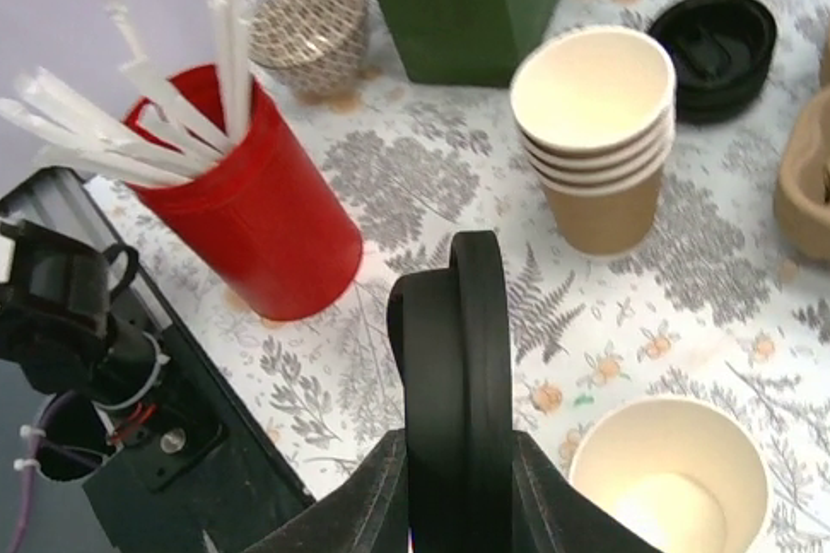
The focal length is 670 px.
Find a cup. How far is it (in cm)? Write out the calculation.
Pixel: (593, 89)
Opposite edges: (515, 117), (672, 65)
Apparent size = √((672 − 515)² + (117 − 65)²) = 165 px
Actual size ≈ 8.7 cm
Depth = focal length × actual size ÷ apparent size = 670 × 8.7 ÷ 165 = 35.3 cm
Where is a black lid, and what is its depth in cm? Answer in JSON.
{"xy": [718, 34], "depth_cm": 48.4}
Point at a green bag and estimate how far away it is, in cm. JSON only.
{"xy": [468, 9], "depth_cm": 49.8}
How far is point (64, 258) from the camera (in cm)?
42.1
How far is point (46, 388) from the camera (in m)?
0.447
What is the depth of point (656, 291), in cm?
44.4
